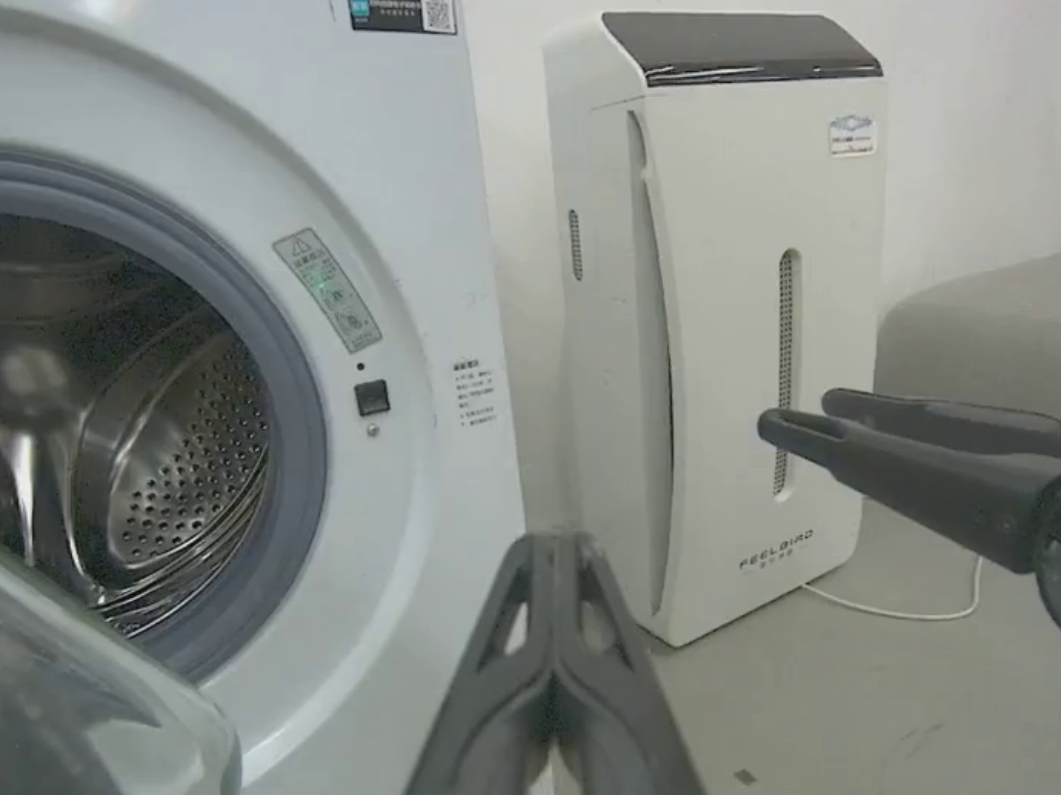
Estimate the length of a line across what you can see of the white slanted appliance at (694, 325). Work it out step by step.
True size ≈ 39.1 cm
Edges: (566, 334), (875, 313)
Apparent size = √((875 − 566)² + (334 − 313)²) = 310 px
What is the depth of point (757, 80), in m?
0.76
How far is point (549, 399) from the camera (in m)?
1.18
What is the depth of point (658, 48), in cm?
73.8
